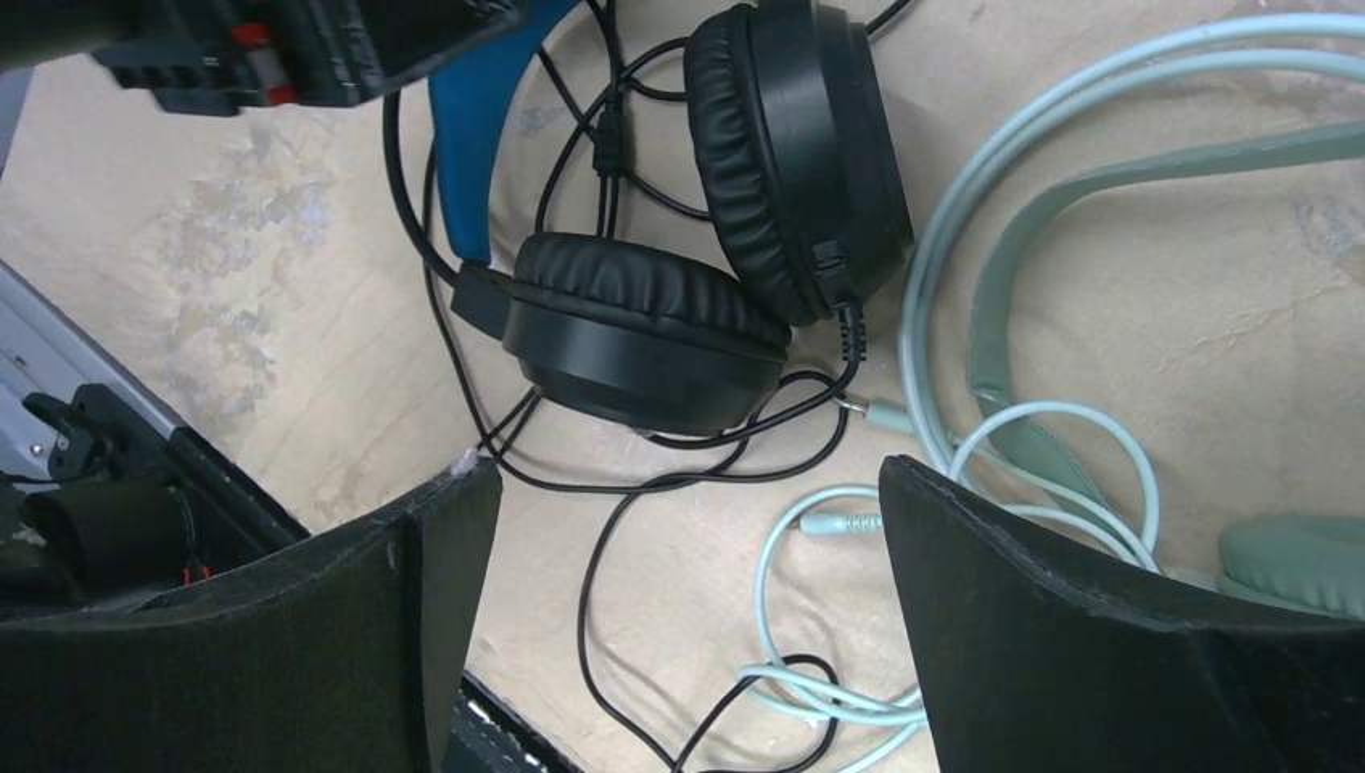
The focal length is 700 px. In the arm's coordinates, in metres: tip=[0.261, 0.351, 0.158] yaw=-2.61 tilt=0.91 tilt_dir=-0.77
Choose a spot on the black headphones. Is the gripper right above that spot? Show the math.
Black headphones: at (646, 338)
Where the gripper would land: (810, 424)
Gap right in the image ≈ -0.031 m
Gap up in the image ≈ 0.031 m
Image right, in the arm's axes = (cos(yaw), sin(yaw)) = (cos(-2.61), sin(-2.61)) = (-0.862, -0.507)
Image up, in the arm's axes = (-sin(yaw), cos(yaw)) = (0.507, -0.862)
Move = gap right · image right + gap up · image up = -0.031 · (-0.862, -0.507) + 0.031 · (0.507, -0.862) = (0.042, -0.011) m
Target = tip + move = (0.261, 0.351) + (0.042, -0.011) = (0.303, 0.340) m
Distance to move = √(0.042² + (-0.011)²) = 0.043 m
Lined up (within 0.02 m)? 0.043 ≥ 0.02, so no
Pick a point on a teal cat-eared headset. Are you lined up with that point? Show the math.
Teal cat-eared headset: at (1291, 554)
Where the gripper would land: (810, 424)
Gap right in the image ≈ 0.143 m
Gap up in the image ≈ -0.029 m
Image right, in the arm's axes = (cos(yaw), sin(yaw)) = (cos(-2.61), sin(-2.61)) = (-0.862, -0.507)
Image up, in the arm's axes = (-sin(yaw), cos(yaw)) = (0.507, -0.862)
Move = gap right · image right + gap up · image up = 0.143 · (-0.862, -0.507) + (-0.029) · (0.507, -0.862) = (-0.138, -0.048) m
Target = tip + move = (0.261, 0.351) + (-0.138, -0.048) = (0.123, 0.303) m
Distance to move = √((-0.138)² + (-0.048)²) = 0.146 m
Lined up (within 0.02 m)? 0.146 ≥ 0.02, so no
